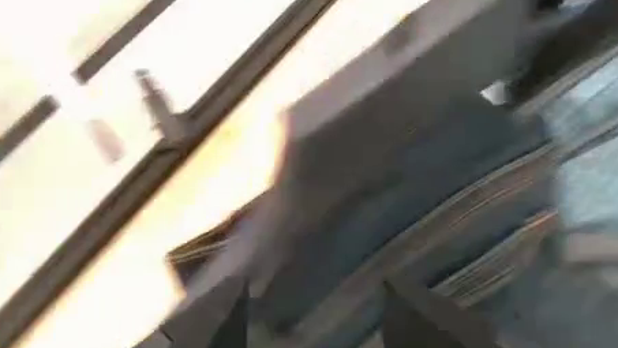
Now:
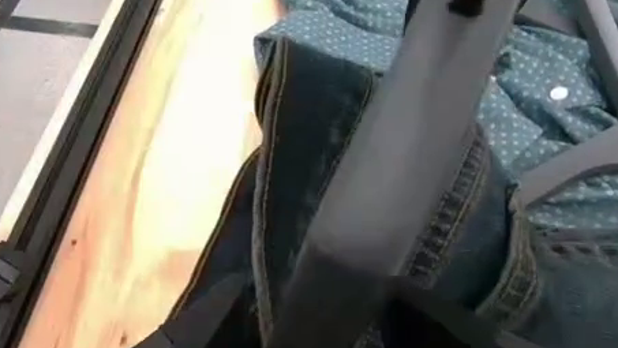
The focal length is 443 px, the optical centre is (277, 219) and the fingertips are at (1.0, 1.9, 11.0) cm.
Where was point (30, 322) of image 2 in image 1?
[178, 173]
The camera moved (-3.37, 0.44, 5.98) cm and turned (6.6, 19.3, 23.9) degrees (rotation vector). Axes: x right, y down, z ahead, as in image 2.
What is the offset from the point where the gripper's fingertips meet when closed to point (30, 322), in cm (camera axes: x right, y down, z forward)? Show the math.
Same point in image 1: (178, 173)
Lens distortion: too large to triangulate
Depth ~ 24.2 cm
Right of the camera = (x - centre x) * depth / focal length = (30 - 277) * 24.2 / 443 = -13.5 cm
Down from the camera = (y - centre y) * depth / focal length = (322 - 219) * 24.2 / 443 = 5.6 cm
Offset = (right, down, depth) - fingertips = (-13.5, 5.6, 24.2) - (1.0, 1.9, 11.0) = (-14.5, 3.7, 13.2) cm
Between the fingers? no
